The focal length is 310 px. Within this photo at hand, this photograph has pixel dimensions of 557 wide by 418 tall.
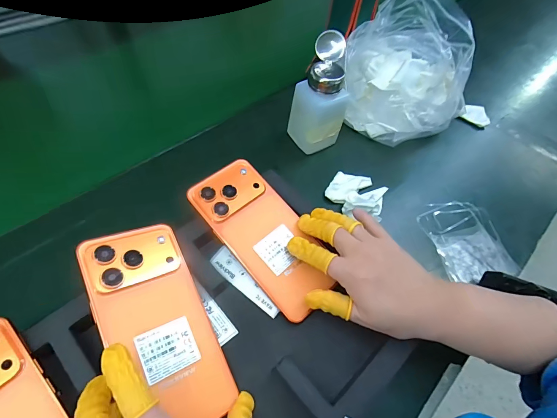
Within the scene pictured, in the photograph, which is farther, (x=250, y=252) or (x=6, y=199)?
(x=6, y=199)

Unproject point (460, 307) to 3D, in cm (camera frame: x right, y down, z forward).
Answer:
(14.5, 7.8, 24.7)

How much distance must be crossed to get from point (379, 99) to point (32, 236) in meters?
0.434

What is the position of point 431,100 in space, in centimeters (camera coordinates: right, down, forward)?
(19.4, -13.7, 39.1)

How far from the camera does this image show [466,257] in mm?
351

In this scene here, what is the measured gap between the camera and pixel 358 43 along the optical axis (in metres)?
0.413

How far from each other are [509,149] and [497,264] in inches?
7.65

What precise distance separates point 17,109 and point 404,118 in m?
0.762

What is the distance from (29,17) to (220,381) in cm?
71.0

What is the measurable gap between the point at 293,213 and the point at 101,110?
4.441 feet

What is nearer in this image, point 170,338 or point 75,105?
point 170,338

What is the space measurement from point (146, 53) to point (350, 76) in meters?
1.145

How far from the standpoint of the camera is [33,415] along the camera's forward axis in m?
0.212

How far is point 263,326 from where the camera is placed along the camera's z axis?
282 mm

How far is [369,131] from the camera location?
433mm

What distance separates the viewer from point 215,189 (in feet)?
1.004

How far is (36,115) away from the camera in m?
0.676

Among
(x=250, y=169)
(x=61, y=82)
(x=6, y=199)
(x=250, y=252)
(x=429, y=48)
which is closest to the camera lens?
(x=250, y=252)

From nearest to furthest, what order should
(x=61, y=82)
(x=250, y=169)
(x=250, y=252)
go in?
(x=250, y=252), (x=250, y=169), (x=61, y=82)

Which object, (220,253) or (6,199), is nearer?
(220,253)

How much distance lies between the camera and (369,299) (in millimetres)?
248

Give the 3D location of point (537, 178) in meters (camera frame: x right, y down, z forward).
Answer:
(0.351, -0.041, 0.421)

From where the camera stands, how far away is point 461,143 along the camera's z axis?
46.3cm
